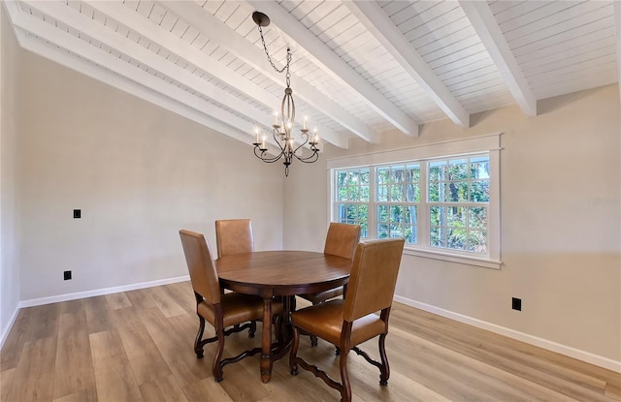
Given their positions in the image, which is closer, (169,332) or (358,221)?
(169,332)

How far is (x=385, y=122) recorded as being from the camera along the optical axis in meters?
3.59

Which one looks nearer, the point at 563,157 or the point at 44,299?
the point at 563,157

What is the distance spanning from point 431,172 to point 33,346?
4.16 m

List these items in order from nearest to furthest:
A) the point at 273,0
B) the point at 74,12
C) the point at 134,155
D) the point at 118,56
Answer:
the point at 273,0 → the point at 74,12 → the point at 118,56 → the point at 134,155

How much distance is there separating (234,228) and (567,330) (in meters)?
3.15

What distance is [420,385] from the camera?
6.51ft

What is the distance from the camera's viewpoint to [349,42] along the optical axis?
2354 mm

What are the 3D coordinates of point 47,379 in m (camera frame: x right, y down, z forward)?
(-1.82, 1.24, 2.02)

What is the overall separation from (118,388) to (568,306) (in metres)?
3.44

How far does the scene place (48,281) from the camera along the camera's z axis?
3512mm

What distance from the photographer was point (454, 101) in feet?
9.08

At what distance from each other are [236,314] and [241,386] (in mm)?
461

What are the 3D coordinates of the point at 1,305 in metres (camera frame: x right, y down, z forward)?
(-2.62, 0.89, 2.46)

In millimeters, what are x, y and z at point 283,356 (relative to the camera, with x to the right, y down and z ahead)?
(-216, 1263, 2354)

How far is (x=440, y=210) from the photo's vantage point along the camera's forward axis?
10.9ft

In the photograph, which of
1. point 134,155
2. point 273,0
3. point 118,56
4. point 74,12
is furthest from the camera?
point 134,155

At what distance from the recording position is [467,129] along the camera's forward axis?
3002 millimetres

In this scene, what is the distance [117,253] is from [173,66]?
2555 mm

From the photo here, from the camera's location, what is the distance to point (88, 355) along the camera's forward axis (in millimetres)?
2320

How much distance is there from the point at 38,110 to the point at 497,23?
4703 mm

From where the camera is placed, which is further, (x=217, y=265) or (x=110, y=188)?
(x=110, y=188)

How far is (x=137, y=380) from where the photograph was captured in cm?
202
